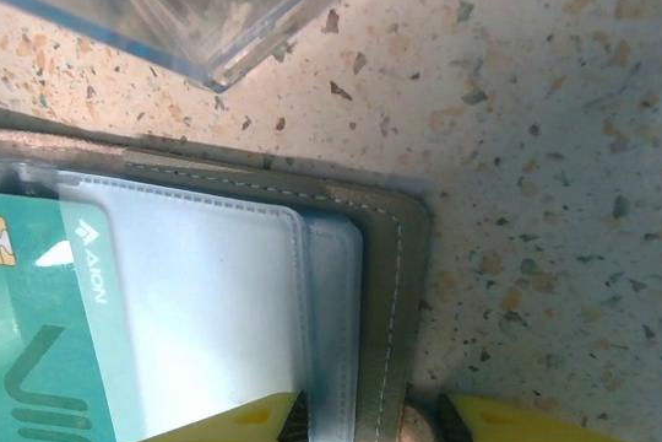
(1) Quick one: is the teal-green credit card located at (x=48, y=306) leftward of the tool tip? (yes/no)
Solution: yes
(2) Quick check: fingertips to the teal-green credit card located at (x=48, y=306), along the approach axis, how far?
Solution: 0.016 meters
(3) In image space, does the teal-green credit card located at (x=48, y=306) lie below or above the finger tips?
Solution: above
